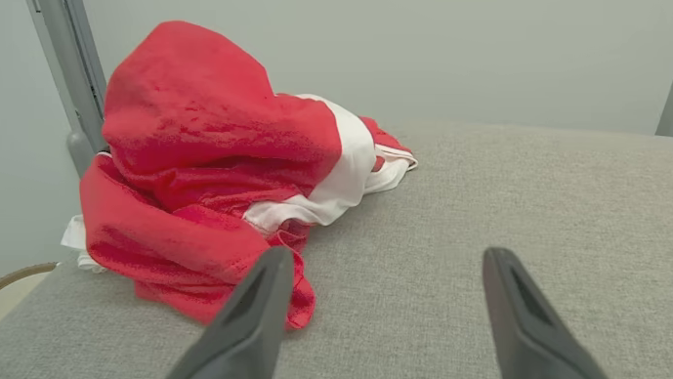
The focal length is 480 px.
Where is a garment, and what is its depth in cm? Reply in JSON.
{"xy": [206, 164], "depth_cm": 27.6}
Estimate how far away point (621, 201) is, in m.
0.351
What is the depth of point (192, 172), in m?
0.276
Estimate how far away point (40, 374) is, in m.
0.247
